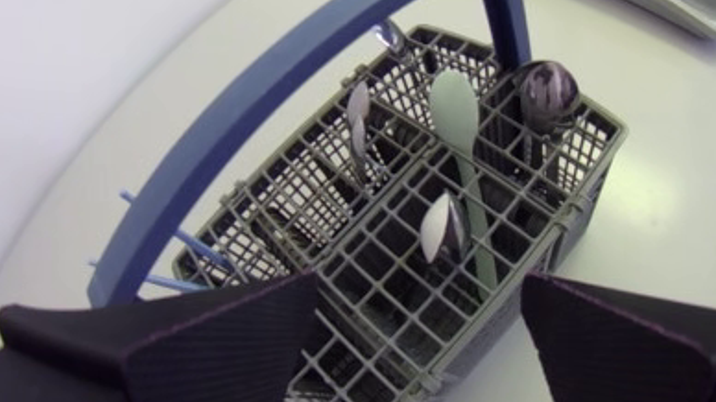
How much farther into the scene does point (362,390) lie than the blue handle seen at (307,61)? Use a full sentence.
The depth of point (362,390) exceeds that of the blue handle seen at (307,61) by 5.2 centimetres.
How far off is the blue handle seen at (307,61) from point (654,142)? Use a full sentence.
Point (654,142) and the blue handle seen at (307,61) sit about 30.0 centimetres from each other.
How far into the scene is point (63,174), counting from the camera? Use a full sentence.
Relative to the camera, point (63,174) sits at a depth of 56.0 centimetres.
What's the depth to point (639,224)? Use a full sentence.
Seen from the camera, point (639,224) lies at a depth of 25.5 centimetres.
